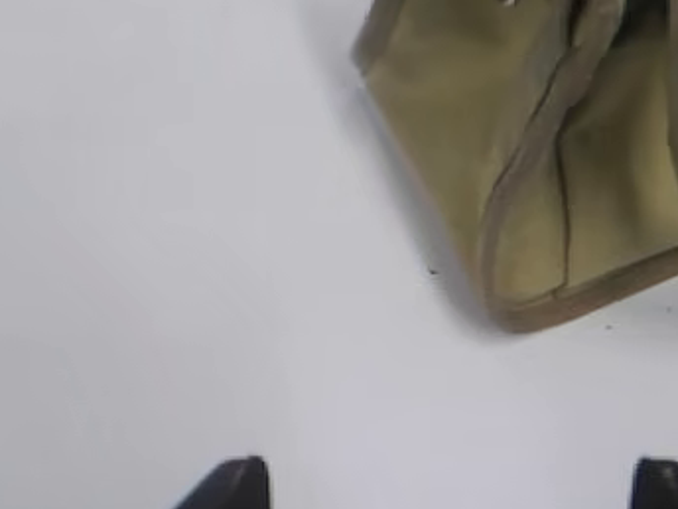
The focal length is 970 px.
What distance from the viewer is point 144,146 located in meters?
0.439

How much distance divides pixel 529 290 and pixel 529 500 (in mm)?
79

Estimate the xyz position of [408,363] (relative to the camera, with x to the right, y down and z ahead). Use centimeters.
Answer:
(2.8, 4.4, 38.8)

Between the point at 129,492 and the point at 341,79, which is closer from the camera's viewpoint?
the point at 129,492

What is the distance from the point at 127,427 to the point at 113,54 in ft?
0.596

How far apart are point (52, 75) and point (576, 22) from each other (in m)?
0.276

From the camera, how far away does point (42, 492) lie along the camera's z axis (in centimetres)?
36.6

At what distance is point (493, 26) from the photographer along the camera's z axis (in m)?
0.345

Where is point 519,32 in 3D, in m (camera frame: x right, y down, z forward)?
(0.062, -0.076, 0.330)

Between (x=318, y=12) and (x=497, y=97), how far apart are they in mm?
143

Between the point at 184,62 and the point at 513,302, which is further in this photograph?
the point at 184,62

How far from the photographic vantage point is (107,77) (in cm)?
45.8

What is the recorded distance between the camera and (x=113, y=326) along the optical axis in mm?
398

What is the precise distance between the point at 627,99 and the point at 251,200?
17.4cm

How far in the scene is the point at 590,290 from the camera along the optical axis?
0.390 m

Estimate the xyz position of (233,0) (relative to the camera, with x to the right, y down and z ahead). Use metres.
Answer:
(-0.050, -0.122, 0.480)

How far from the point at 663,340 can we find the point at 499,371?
0.071m

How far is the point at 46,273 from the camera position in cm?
41.0

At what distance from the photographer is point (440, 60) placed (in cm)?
36.9

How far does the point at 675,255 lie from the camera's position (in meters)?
0.390

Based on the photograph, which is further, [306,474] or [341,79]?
[341,79]
